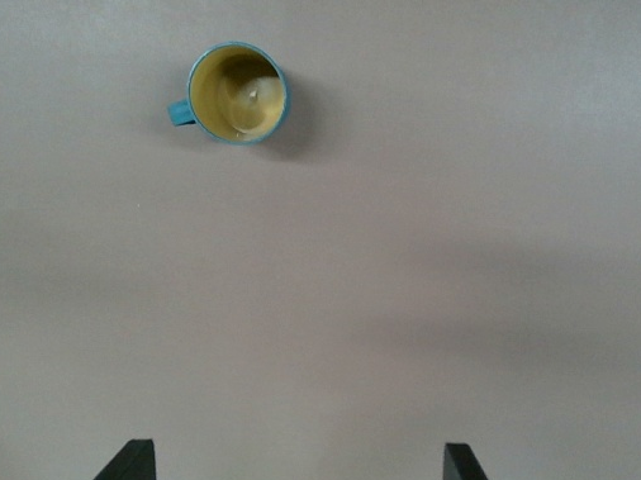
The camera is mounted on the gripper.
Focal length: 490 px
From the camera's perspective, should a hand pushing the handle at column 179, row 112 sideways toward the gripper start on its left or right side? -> left
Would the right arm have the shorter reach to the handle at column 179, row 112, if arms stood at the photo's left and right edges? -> no
